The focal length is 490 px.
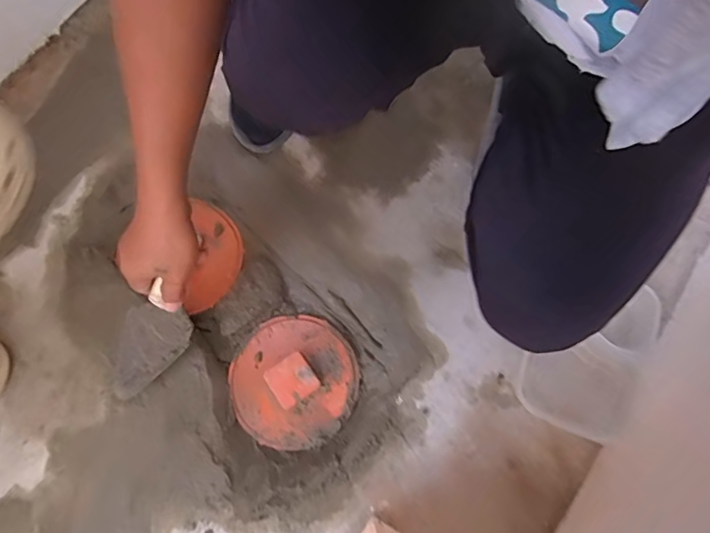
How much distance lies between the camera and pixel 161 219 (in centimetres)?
46.5

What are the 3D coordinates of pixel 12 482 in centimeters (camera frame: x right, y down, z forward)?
(-42.4, 26.7, 60.7)

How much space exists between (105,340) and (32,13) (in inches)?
19.57

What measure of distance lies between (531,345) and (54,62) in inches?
31.30

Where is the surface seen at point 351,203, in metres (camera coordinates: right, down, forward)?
(-0.004, -0.090, 0.706)

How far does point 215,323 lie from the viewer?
68.9 cm

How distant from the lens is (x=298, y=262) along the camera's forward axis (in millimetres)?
678

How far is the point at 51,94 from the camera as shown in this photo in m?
0.737

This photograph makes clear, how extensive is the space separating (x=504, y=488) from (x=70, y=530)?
0.531m

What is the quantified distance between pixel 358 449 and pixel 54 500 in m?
0.378

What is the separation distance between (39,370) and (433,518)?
1.742ft

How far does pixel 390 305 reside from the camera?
673mm

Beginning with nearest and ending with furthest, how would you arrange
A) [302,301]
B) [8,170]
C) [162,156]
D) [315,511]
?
[162,156]
[8,170]
[315,511]
[302,301]

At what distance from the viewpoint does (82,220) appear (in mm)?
694

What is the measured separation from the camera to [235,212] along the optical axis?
2.237 feet

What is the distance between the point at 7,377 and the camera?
0.616m

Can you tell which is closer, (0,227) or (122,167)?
(0,227)

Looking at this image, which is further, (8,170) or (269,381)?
(269,381)

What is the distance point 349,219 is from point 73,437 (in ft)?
1.493

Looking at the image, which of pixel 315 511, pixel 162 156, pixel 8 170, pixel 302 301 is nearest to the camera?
pixel 162 156

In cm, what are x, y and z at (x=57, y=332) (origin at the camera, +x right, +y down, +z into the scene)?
(-39.0, 8.7, 64.2)

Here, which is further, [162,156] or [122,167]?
[122,167]

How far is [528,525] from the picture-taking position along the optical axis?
0.599 meters
